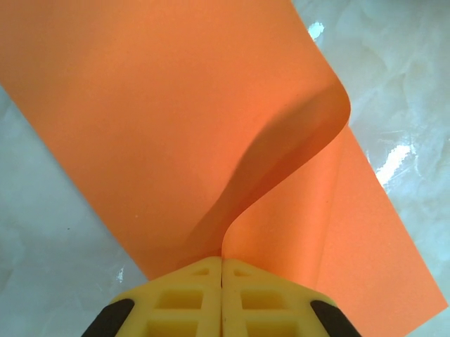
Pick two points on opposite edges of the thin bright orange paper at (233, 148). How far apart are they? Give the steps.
Actual size ~ 9.8 cm
Edges: (108, 226), (339, 83)
Size in the image = sqrt((339 - 108)**2 + (226 - 83)**2) = 272 px
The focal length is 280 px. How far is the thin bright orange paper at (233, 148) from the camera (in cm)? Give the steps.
Distance from the camera = focal length * actual size / size in the image = 280 * 9.8 / 272 = 10.1 cm
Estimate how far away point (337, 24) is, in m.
0.099
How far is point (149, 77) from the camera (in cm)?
9.4
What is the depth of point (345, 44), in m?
0.100
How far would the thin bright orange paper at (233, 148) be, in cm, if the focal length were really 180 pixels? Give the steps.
Distance from the camera = focal length * actual size / size in the image = 180 * 9.8 / 272 = 6.5 cm
